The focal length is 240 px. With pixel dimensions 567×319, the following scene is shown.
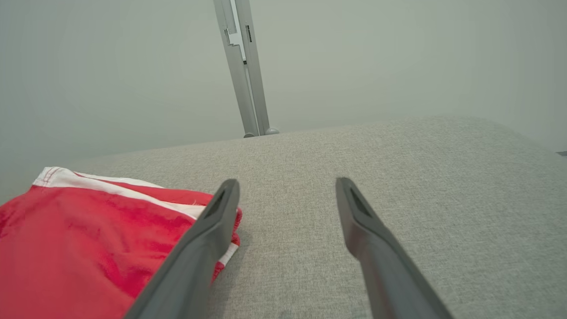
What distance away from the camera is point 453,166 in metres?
0.27

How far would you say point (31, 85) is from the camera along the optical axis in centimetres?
62.0

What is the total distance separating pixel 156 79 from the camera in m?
0.62

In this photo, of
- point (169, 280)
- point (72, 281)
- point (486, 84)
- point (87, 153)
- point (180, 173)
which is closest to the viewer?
point (169, 280)

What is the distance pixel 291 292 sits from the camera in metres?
0.17

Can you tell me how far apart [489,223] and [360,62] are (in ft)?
1.65

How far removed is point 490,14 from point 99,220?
32.19 inches

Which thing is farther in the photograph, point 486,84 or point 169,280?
point 486,84

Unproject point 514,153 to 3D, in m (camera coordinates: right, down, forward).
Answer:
(0.274, -0.007, 0.287)

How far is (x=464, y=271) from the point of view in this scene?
0.17 m

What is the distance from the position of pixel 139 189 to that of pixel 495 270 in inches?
12.36

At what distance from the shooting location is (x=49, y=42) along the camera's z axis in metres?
0.57

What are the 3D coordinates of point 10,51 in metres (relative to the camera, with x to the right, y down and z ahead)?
(-0.698, -0.278, 0.572)

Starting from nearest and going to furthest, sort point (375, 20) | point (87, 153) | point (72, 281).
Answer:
1. point (72, 281)
2. point (375, 20)
3. point (87, 153)

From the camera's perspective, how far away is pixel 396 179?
260 millimetres

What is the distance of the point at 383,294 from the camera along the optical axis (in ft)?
0.21

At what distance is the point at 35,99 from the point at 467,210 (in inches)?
38.62

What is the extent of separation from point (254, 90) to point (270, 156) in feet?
1.22

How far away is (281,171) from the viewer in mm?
294

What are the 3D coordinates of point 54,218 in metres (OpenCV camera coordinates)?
(-0.234, 0.060, 0.234)

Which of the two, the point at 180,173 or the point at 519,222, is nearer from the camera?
the point at 519,222

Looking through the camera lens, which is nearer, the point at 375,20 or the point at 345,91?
the point at 375,20

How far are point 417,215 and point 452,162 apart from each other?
0.349 feet
